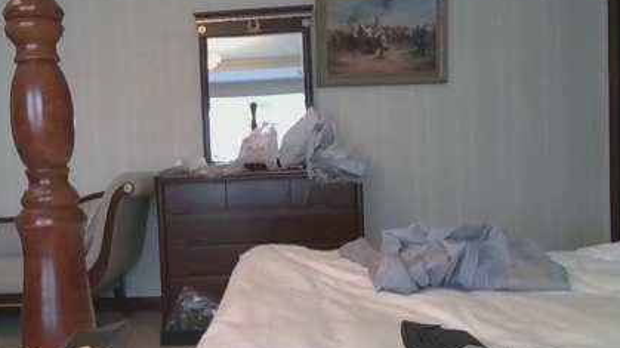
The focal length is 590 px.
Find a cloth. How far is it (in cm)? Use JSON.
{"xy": [465, 256], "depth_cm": 120.1}
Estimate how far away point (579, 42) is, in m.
3.575
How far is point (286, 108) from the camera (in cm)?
370.1
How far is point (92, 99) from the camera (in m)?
3.846
